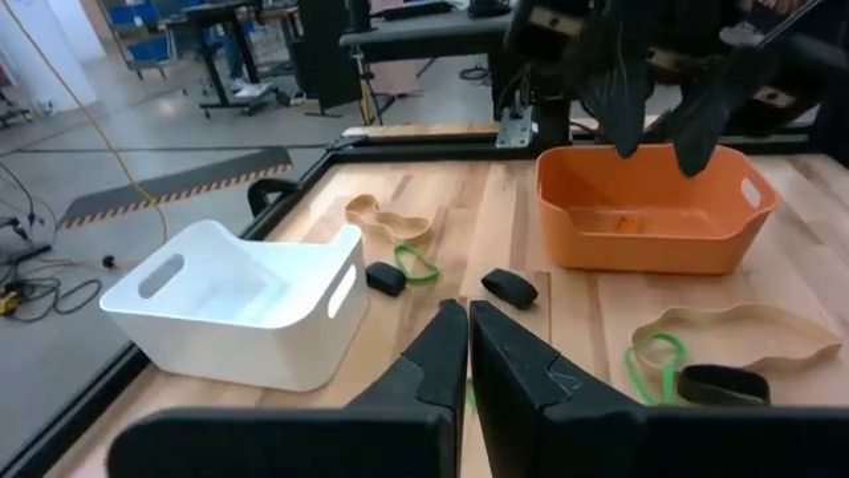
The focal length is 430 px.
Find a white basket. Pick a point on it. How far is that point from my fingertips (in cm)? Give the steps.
Where the fingertips would meet: at (468, 318), depth ≈ 11.0 cm
White basket: at (240, 311), depth ≈ 43.4 cm
Ahead = object depth - fingertip depth = 43.4 - 11.0 = 32.4 cm
Right of the fingertips ≈ -20.0 cm
Down from the fingertips ≈ 5.0 cm
Straight-line distance = √(ahead² + right² + down²) = √(32.4² + (-20.0)² + 5.0²) = 38.4 cm
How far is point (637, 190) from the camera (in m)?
0.492
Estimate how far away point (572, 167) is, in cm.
49.7
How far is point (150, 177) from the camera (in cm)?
310.6
